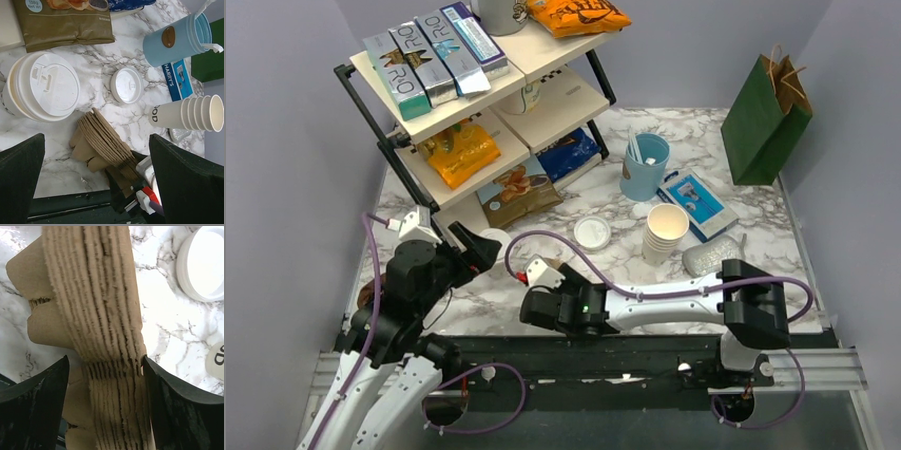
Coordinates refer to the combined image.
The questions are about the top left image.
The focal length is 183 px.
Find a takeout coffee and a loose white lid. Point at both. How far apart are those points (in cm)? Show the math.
Takeout coffee: at (42, 86), depth: about 21.0 cm
Loose white lid: at (126, 85), depth: about 46.0 cm
Offset across the image: about 13.3 cm
Depth offset = 46.0 - 21.0 = 25.0 cm
Total distance = sqrt(offset across the image^2 + depth offset^2) = sqrt(13.3^2 + 25.0^2) = 28.3 cm
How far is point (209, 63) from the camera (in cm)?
70.7
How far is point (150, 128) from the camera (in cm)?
54.6
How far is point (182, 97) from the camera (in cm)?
62.3
